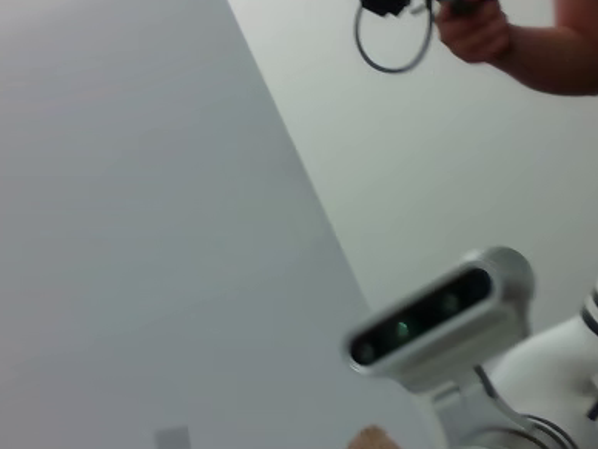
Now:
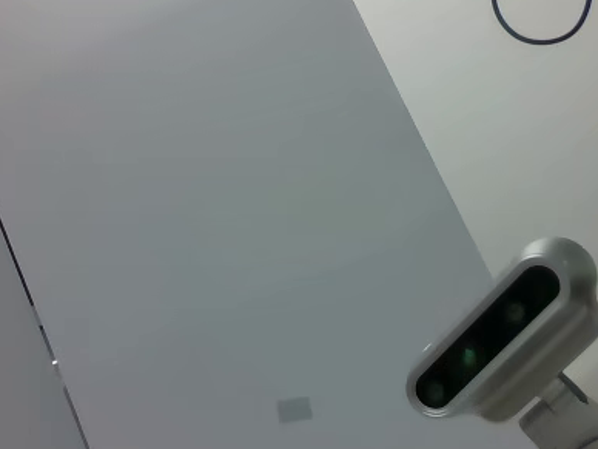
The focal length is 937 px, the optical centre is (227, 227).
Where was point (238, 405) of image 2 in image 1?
[112, 430]
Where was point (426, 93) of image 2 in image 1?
[284, 104]
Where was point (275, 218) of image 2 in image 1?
[156, 236]
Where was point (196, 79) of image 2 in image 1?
[76, 88]
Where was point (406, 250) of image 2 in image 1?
[288, 273]
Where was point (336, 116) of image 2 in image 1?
[222, 135]
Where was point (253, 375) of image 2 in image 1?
[129, 399]
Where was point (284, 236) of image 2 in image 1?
[165, 256]
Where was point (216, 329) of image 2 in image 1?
[91, 351]
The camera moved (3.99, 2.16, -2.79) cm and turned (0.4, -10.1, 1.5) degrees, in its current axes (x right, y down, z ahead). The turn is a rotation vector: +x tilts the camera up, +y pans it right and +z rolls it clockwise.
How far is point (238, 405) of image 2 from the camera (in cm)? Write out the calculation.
Same point in image 1: (112, 430)
Lens distortion: small
Corrected for the turn = (112, 430) rotated by (-0.4, 10.1, -1.5) degrees = (283, 437)
Parallax in x = 283 - 238 = 45 px
Pixels from centre = 283 - 227 = 56 px
Depth = (focal length * move right - pixels from centre * move ahead) / parallax = (937 * 3.99 - 56 * (-2.79)) / 45 = (3738.63 - (-156.24)) / 45 = 3894.87 / 45 = 86.6 cm
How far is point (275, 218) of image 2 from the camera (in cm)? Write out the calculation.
Same point in image 1: (156, 236)
Lens distortion: small
Corrected for the turn = (156, 236) rotated by (-0.4, 10.1, -1.5) degrees = (322, 242)
Parallax in x = 322 - 275 = 47 px
Pixels from centre = 322 - 227 = 95 px
Depth = (focal length * move right - pixels from centre * move ahead) / parallax = (937 * 3.99 - 95 * (-2.79)) / 47 = (3738.63 - (-265.05)) / 47 = 4003.68 / 47 = 85.2 cm
